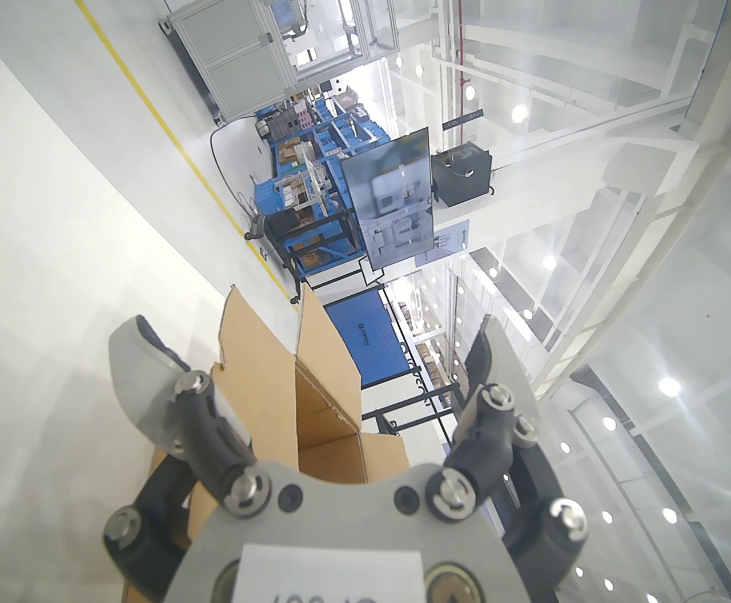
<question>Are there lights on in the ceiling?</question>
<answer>Yes, many are on.</answer>
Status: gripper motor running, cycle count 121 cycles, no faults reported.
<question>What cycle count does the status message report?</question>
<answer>The status message reports a cycle count of 121 cycles.</answer>
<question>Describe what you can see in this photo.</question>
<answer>A two-fingered grey and black gripper is in the foreground, with an open cardboard box near its fingers. Behind it is a bright indoor industrial space, seen at a tilt, with a large screen, blue work areas holding various items, and a metal-framed enclosure. Many small lights shine from the white ceiling.</answer>
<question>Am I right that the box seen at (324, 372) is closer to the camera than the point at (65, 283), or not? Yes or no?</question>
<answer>no</answer>
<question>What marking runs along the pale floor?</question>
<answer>A yellow line</answer>
